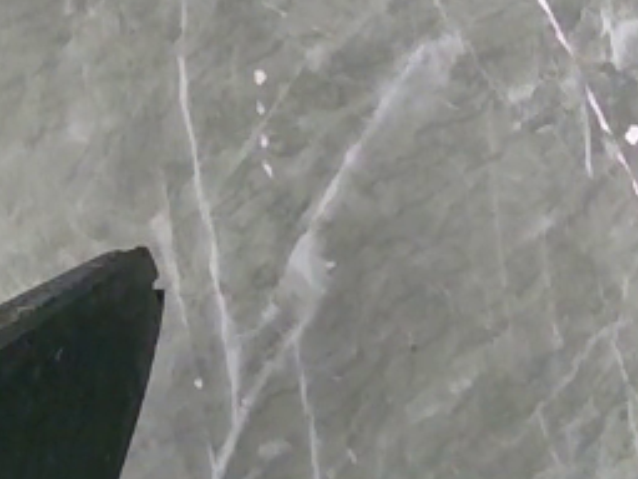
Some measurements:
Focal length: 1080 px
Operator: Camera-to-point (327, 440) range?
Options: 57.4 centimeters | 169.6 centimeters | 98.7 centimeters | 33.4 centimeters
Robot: 33.4 centimeters
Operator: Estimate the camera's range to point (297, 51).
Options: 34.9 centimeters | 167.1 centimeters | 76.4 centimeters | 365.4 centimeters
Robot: 34.9 centimeters
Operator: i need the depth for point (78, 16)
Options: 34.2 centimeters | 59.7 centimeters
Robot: 34.2 centimeters
